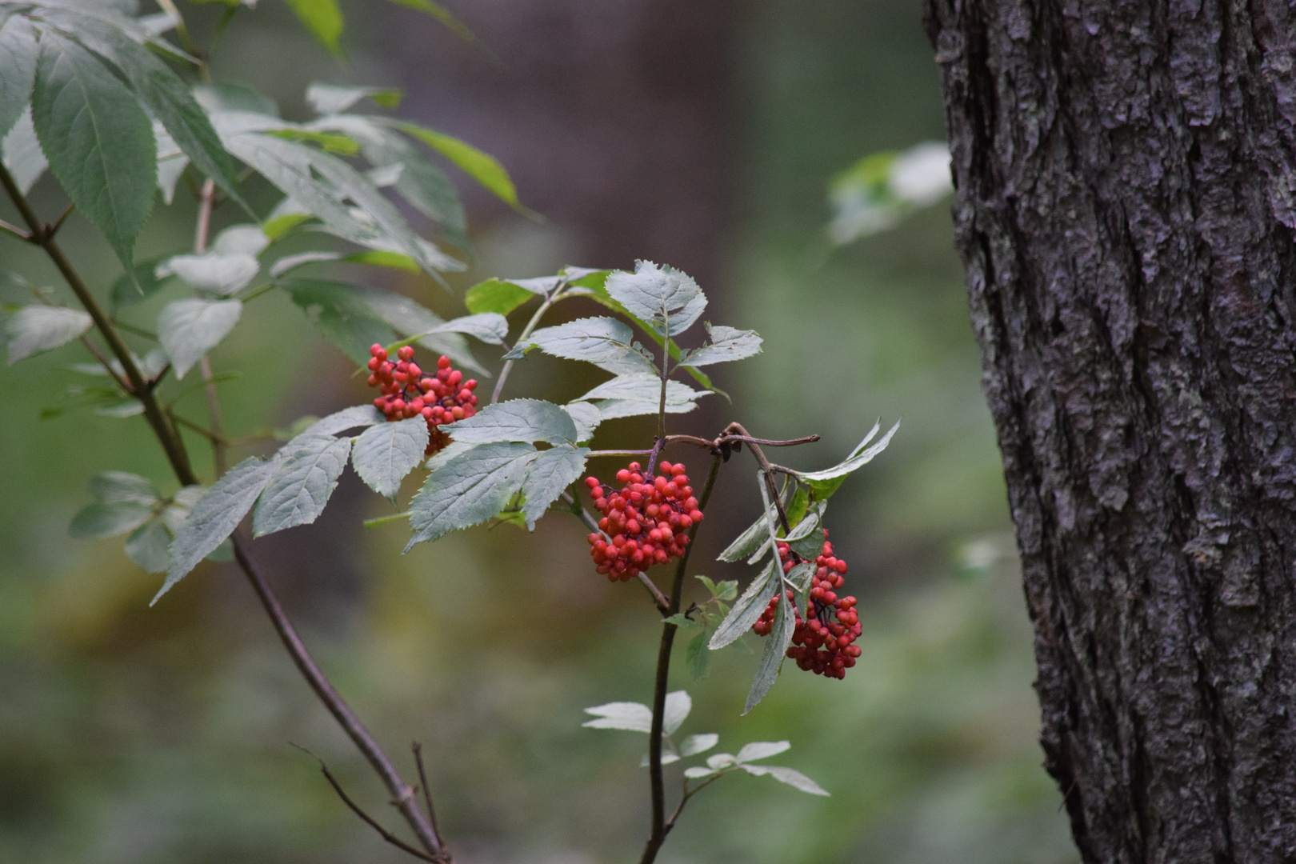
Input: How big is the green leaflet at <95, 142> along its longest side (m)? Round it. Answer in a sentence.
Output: In the real world, the longest dimension of the green leaflet at <95, 142> is about 0.09 meters.
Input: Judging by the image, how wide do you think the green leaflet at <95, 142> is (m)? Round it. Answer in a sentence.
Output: The real-world width of the green leaflet at <95, 142> is close to 0.04 meters.
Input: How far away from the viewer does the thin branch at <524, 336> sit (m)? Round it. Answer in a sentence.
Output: The camera sees the thin branch at <524, 336> at a depth of 0.47 meters.
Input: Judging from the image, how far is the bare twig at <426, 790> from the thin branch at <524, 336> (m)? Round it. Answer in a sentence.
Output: A string stretched from the bare twig at <426, 790> to the thin branch at <524, 336> would measure 0.19 meters.
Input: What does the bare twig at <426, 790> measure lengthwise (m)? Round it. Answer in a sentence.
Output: The longest side of the bare twig at <426, 790> is approximately 0.04 meters.
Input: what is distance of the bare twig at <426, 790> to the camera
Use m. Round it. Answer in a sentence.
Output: The picture puts the bare twig at <426, 790> at a depth of 0.51 meters.
